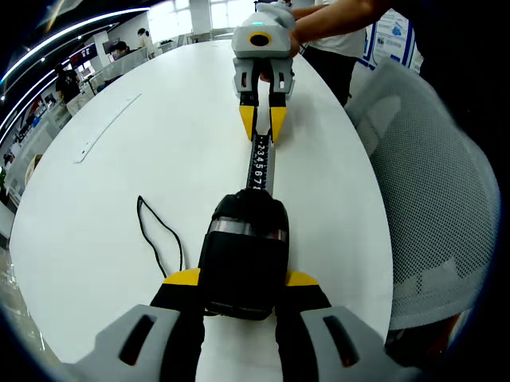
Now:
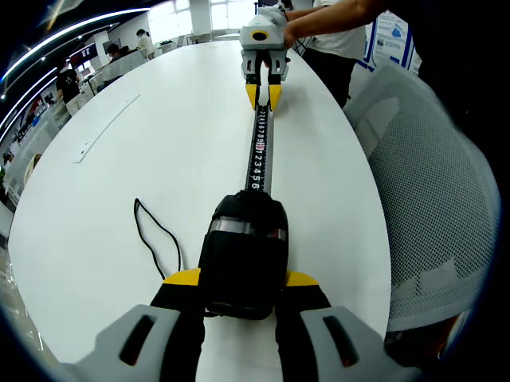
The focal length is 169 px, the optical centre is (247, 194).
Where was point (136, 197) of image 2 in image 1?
[139, 195]
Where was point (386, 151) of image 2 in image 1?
[388, 150]
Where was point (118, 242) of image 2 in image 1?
[119, 242]
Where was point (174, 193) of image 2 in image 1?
[174, 193]
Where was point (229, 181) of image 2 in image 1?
[229, 180]
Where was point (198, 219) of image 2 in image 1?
[200, 216]
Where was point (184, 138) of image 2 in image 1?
[184, 138]
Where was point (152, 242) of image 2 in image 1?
[154, 239]
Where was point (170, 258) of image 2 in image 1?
[171, 255]
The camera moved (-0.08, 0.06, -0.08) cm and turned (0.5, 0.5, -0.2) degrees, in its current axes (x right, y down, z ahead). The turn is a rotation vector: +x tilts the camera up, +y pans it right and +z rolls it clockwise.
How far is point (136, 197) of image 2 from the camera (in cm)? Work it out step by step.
In image 1: (139, 195)
Lens distortion: too large to triangulate
Estimated depth ≈ 18.8 cm
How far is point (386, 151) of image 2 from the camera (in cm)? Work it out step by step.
In image 1: (388, 150)
Lens distortion: too large to triangulate
Estimated depth ≈ 24.6 cm
